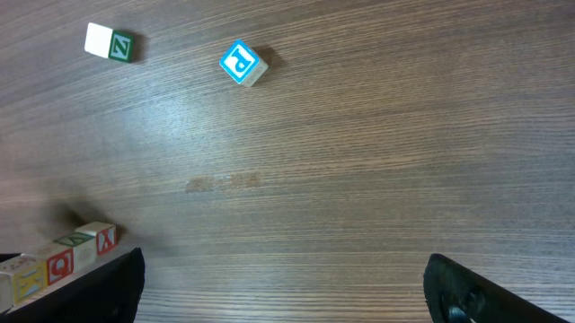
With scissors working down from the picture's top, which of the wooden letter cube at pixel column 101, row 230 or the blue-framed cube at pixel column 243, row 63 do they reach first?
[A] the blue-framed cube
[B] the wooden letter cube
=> [A]
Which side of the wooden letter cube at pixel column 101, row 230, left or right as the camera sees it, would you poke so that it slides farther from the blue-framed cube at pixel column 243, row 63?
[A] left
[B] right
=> [B]
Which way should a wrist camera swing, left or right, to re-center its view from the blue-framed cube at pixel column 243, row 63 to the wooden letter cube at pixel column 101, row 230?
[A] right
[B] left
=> [B]
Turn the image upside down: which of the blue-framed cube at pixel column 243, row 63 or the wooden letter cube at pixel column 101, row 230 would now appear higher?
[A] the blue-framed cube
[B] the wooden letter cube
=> [B]
